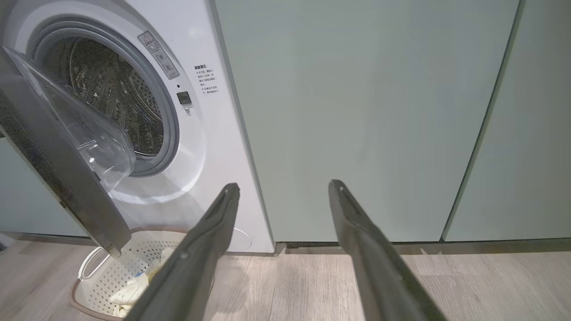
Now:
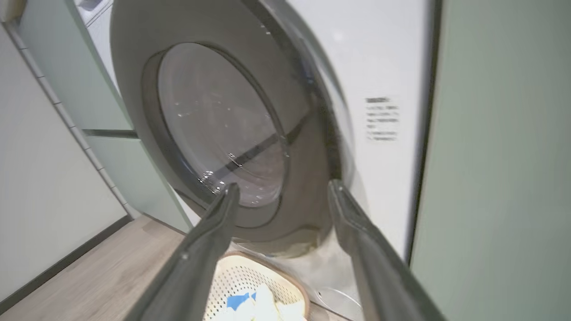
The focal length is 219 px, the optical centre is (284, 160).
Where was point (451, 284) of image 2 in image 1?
[283, 185]
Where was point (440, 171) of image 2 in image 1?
[246, 106]
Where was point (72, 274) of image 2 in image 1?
out of view
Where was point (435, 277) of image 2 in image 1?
[274, 184]
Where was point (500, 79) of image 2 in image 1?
[252, 48]
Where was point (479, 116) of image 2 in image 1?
[251, 69]
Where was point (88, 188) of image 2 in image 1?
out of view
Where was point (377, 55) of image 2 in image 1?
[191, 39]
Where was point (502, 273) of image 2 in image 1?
[302, 166]
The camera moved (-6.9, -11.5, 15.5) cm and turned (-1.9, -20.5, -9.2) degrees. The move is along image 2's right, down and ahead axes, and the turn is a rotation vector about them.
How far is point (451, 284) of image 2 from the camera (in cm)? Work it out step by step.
In image 1: (283, 185)
Lens distortion: too large to triangulate
Depth ≈ 27.9 cm
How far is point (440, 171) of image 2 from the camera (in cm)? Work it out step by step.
In image 1: (246, 106)
Lens distortion: small
Corrected for the turn = (246, 106) rotated by (1.9, 20.5, 9.2) degrees = (335, 99)
Disparity in x = 335 − 440 = -105 px
Pixels from centre = 335 − 284 = 51 px
Depth = (focal length × move right − pixels from centre × move ahead) ÷ disparity = (219 × (-6.9) − 51 × 15.5) ÷ (-105) = (-1511.1 − 790.5) ÷ (-105) = -2301.6 ÷ (-105) = 21.9 cm
